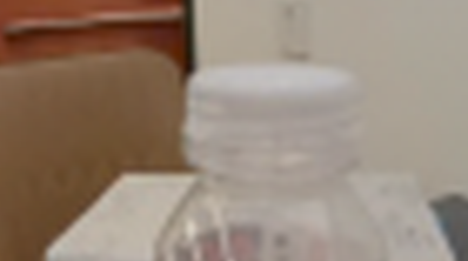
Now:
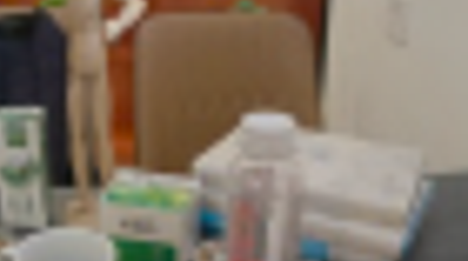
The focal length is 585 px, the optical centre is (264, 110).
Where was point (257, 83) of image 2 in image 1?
[123, 140]
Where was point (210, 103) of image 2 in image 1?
[68, 173]
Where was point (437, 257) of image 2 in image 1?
out of view
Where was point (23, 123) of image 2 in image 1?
out of view
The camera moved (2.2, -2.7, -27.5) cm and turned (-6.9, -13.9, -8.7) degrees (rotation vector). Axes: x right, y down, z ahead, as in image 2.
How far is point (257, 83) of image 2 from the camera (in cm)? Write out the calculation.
Same point in image 1: (123, 140)
Lens distortion: small
With the camera's turn undone = (123, 140) rotated by (6.9, 13.9, 8.7) degrees = (269, 59)
Disparity in y = 59 - 83 = -24 px
Pixels from centre = 59 - 110 = -51 px
Depth = (focal length * move down - pixels from centre * move ahead) / disparity = (585 * (-2.7) - (-51) * (-27.5)) / (-24) = (-1579.5 - 1402.5) / (-24) = -2982 / (-24) = 124.2 cm
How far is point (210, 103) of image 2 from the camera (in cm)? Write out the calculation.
Same point in image 1: (68, 173)
Lens distortion: too large to triangulate
Depth ~ 123.2 cm
